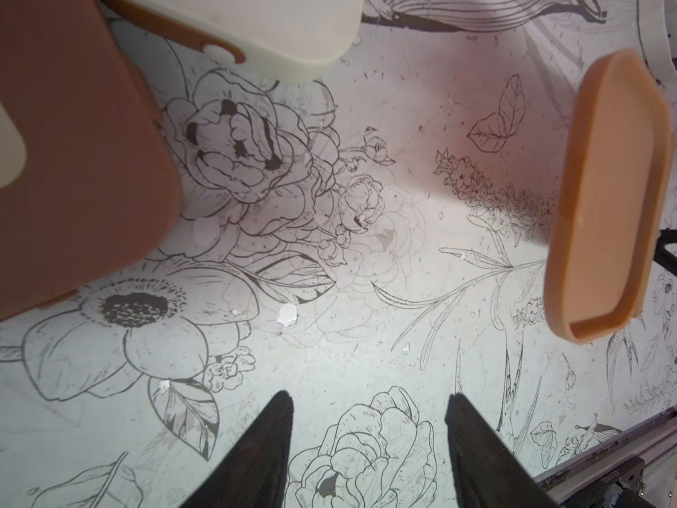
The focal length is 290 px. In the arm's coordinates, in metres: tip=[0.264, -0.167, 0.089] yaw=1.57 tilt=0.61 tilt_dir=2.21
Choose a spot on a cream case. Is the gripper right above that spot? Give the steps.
Cream case: at (264, 34)
Going straight down, the gripper lands at: (304, 326)
Offset right in the picture ≈ -0.020 m
Offset up in the picture ≈ 0.126 m
Picture right, in the arm's axes = (cos(yaw), sin(yaw)) = (cos(1.57), sin(1.57)) = (0.001, 1.000)
Picture up, in the arm's axes = (-sin(yaw), cos(yaw)) = (-1.000, 0.001)
Move = offset right × picture right + offset up × picture up = -0.020 × (0.001, 1.000) + 0.126 × (-1.000, 0.001) = (-0.126, -0.020) m
Target = tip + move = (0.264, -0.167) + (-0.126, -0.020) = (0.138, -0.187) m
Distance to move = √((-0.126)² + (-0.020)²) = 0.128 m
Lined up (within 0.02 m)? 0.128 ≥ 0.02, so no
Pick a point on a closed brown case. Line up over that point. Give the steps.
Closed brown case: at (64, 172)
Going straight down, the gripper lands at: (304, 326)
Offset right in the picture ≈ -0.083 m
Offset up in the picture ≈ 0.073 m
Picture right, in the arm's axes = (cos(yaw), sin(yaw)) = (cos(1.57), sin(1.57)) = (0.001, 1.000)
Picture up, in the arm's axes = (-sin(yaw), cos(yaw)) = (-1.000, 0.001)
Move = offset right × picture right + offset up × picture up = -0.083 × (0.001, 1.000) + 0.073 × (-1.000, 0.001) = (-0.073, -0.083) m
Target = tip + move = (0.264, -0.167) + (-0.073, -0.083) = (0.191, -0.250) m
Distance to move = √((-0.073)² + (-0.083)²) = 0.111 m
Lined up before the move (within 0.02 m)? 0.111 ≥ 0.02, so no
